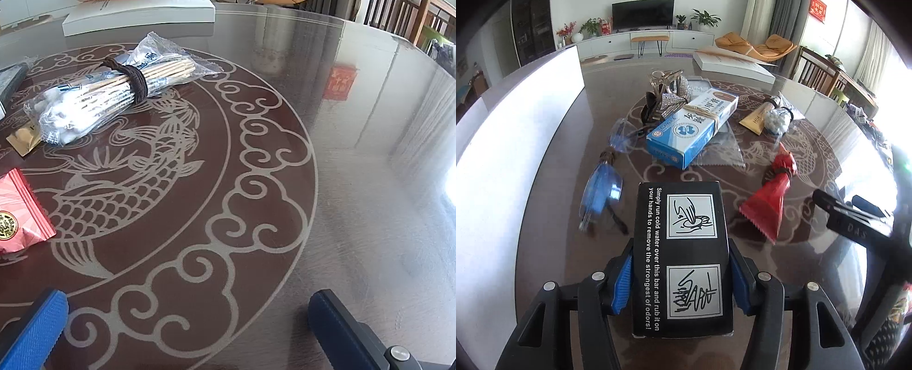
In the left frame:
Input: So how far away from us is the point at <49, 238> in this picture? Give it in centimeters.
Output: Approximately 12.1 cm.
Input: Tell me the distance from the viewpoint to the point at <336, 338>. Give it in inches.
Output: Approximately 3.4 in.
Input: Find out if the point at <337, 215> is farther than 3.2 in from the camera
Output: Yes.
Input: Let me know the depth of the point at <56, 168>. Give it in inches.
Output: Approximately 5.9 in.
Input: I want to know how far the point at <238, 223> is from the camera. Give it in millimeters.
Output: Approximately 141 mm.
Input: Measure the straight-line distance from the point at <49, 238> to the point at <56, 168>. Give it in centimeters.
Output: Approximately 5.0 cm.
